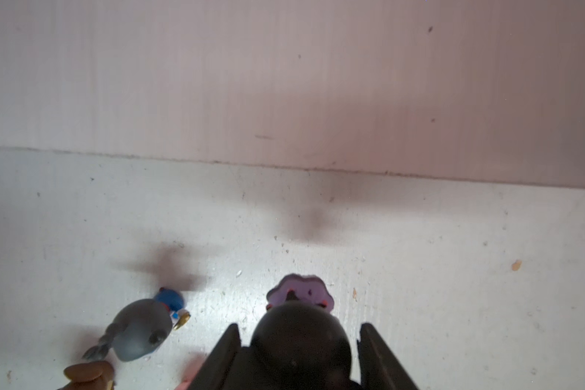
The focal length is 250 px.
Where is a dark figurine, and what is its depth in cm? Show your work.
Location: (144, 323)
Endpoints: (119, 312), (153, 350)
Size in pixels = √((153 - 119)² + (350 - 312)²) = 51 px
Actual size ≈ 2.6 cm
Distance = focal length × actual size / size in pixels = 250 × 2.6 / 51 = 12.7 cm
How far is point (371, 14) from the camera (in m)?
0.09
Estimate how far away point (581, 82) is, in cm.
9.3
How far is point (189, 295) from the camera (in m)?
0.17
